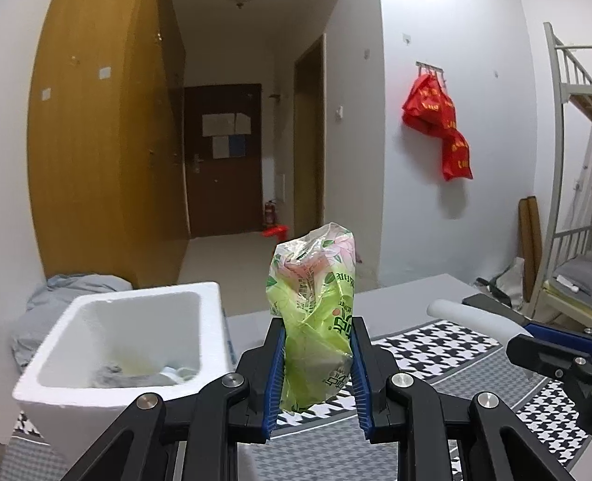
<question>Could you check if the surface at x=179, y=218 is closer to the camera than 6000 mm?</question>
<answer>yes</answer>
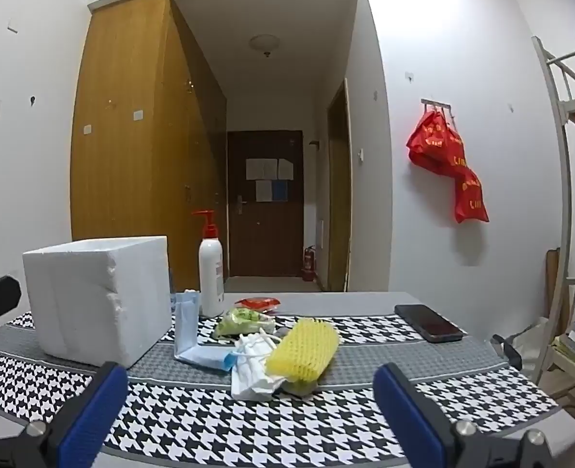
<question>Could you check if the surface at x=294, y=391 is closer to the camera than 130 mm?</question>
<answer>no</answer>
